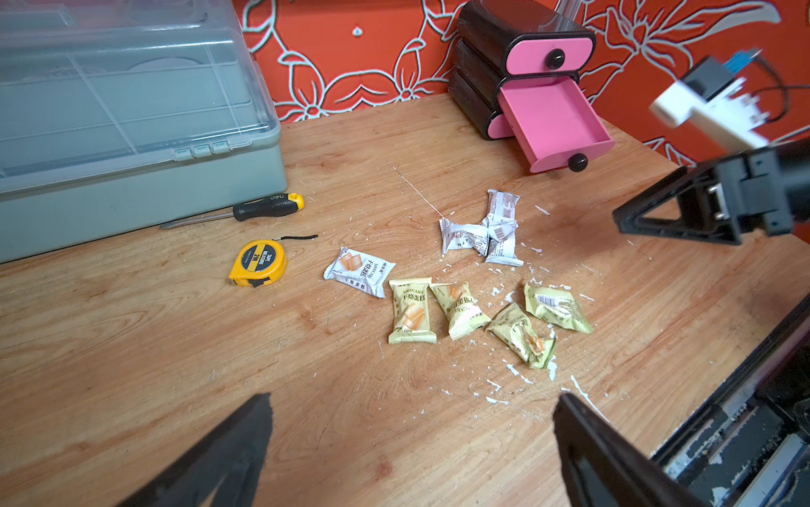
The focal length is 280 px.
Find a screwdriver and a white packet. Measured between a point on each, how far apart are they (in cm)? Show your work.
Screwdriver: pixel (279, 205), depth ≈ 41.8 cm
White packet: pixel (358, 270), depth ≈ 36.6 cm
Difference in the image plane ≈ 15.2 cm
Depth difference = 41.8 − 36.6 = 5.2 cm
Total distance = √(difference in the image plane² + depth difference²) = √(15.2² + 5.2²) = 16.1 cm
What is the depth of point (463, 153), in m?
0.56
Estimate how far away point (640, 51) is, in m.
0.66
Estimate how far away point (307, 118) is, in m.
0.62
